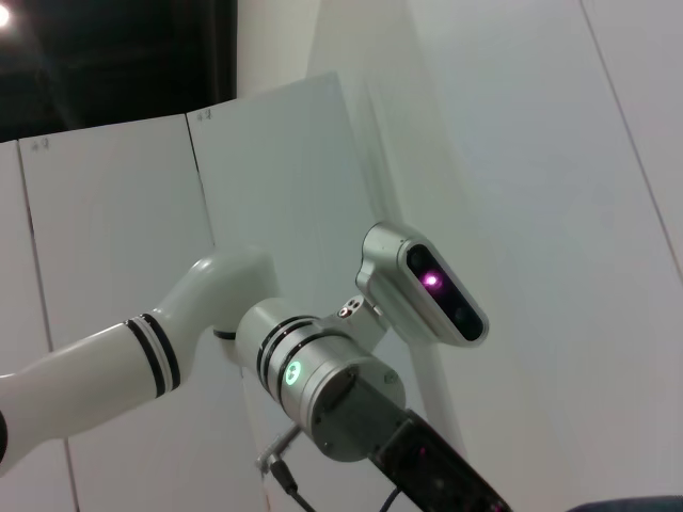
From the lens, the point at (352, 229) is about 1.31 m away.
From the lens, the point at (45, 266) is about 1.33 m away.
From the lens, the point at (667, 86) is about 0.53 m away.
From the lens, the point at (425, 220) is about 1.09 m away.
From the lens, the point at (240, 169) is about 1.39 m away.
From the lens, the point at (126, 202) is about 1.38 m away.
